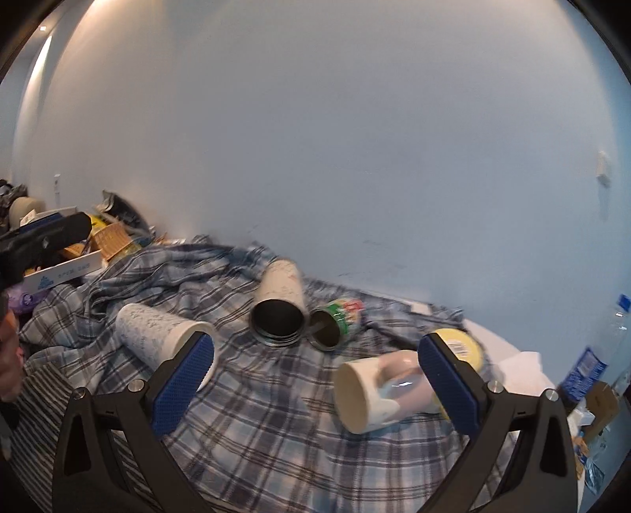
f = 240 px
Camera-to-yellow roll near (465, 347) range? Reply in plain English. 24.9 cm from the camera.
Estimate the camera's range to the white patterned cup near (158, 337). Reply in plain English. The white patterned cup near (158, 337) sits about 21.0 cm away.
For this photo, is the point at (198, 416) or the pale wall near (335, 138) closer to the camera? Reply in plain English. the point at (198, 416)
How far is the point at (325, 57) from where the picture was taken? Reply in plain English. Estimated at 36.4 cm.
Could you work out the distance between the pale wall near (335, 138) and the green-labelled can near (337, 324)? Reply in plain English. 34.8 cm
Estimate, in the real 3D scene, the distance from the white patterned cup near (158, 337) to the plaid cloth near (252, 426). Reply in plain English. Looks like 14.0 cm.
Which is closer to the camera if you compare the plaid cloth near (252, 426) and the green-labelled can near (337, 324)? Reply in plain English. The plaid cloth is nearer the lens.
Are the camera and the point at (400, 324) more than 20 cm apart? Yes.
